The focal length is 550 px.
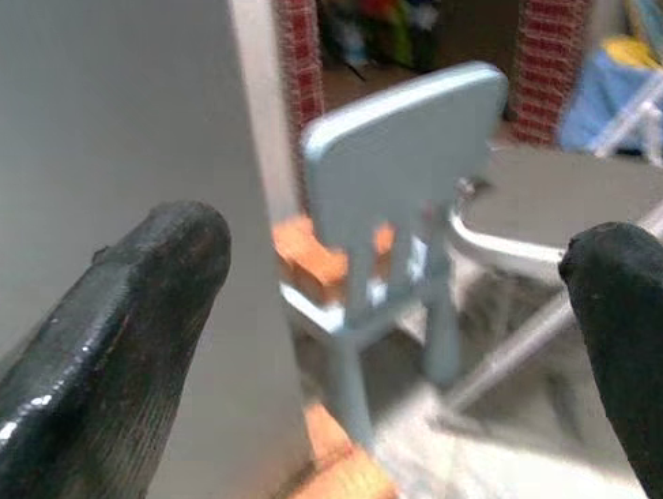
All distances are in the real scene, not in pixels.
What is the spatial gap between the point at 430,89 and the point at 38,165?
48.9 centimetres

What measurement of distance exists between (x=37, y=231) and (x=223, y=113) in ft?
0.56

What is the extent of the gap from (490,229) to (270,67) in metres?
0.46

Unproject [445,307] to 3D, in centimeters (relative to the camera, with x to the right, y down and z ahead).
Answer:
(20.4, 10.3, 98.7)

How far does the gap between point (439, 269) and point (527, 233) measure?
178 mm

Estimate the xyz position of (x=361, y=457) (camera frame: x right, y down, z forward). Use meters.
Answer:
(0.041, 0.283, 0.765)

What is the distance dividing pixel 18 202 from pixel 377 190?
439mm

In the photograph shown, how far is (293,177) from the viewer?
3.381 ft

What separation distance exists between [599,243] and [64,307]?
8.2cm

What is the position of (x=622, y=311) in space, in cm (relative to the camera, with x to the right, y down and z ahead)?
(4.4, 0.9, 8.2)

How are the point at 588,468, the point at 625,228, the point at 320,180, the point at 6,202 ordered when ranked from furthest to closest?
the point at 588,468, the point at 320,180, the point at 6,202, the point at 625,228

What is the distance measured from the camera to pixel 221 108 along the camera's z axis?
18.11 inches

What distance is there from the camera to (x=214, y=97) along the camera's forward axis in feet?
1.48

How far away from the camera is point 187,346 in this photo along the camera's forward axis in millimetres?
89

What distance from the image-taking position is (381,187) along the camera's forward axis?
28.24 inches

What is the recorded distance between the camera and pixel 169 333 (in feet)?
0.26

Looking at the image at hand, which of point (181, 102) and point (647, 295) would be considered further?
point (181, 102)

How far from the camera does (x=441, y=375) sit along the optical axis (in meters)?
1.05

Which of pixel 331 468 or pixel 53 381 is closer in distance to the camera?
pixel 53 381

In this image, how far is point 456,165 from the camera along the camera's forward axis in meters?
0.81

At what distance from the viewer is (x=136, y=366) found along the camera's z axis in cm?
6.9

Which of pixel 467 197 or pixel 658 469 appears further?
pixel 467 197

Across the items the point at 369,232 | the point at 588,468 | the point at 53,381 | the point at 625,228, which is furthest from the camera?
the point at 588,468
